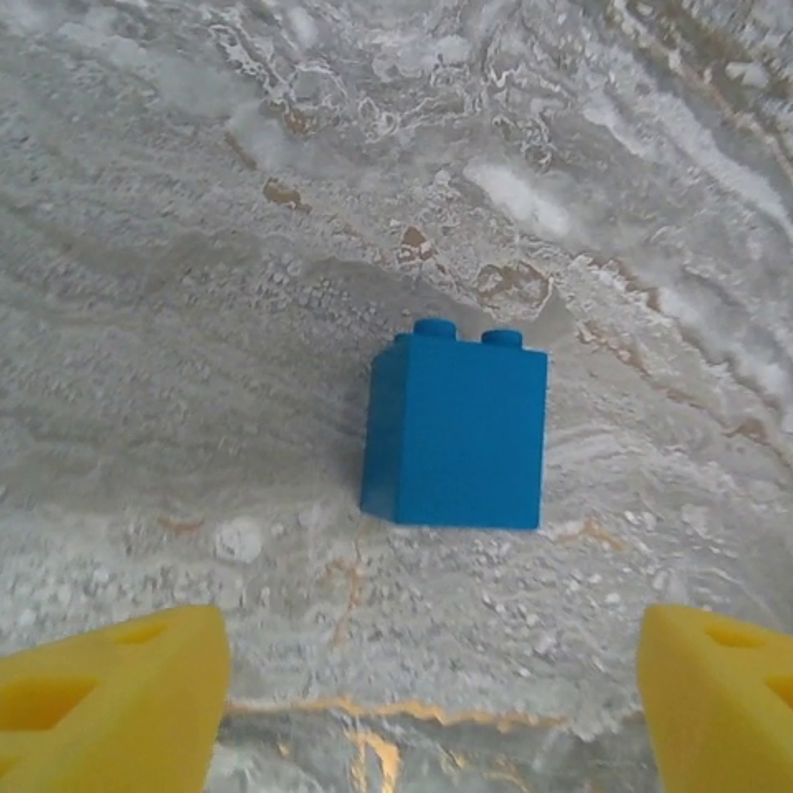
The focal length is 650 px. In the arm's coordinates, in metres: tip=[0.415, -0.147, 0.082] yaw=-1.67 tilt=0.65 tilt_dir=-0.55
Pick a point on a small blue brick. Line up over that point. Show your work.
Small blue brick: at (458, 430)
Going straight down, the gripper lands at: (346, 579)
Offset right in the picture ≈ 0.017 m
Offset up in the picture ≈ 0.034 m
Picture right, in the arm's axes = (cos(yaw), sin(yaw)) = (cos(-1.67), sin(-1.67)) = (-0.099, -0.995)
Picture up, in the arm's axes = (-sin(yaw), cos(yaw)) = (0.995, -0.099)
Move = offset right · picture right + offset up · picture up = 0.017 · (-0.099, -0.995) + 0.034 · (0.995, -0.099) = (0.032, -0.020) m
Goal = tip + move = (0.415, -0.147) + (0.032, -0.020) = (0.447, -0.167) m
Distance to move = √(0.032² + (-0.020)²) = 0.038 m
Lined up before the move (within 0.02 m)? 0.038 ≥ 0.02, so no
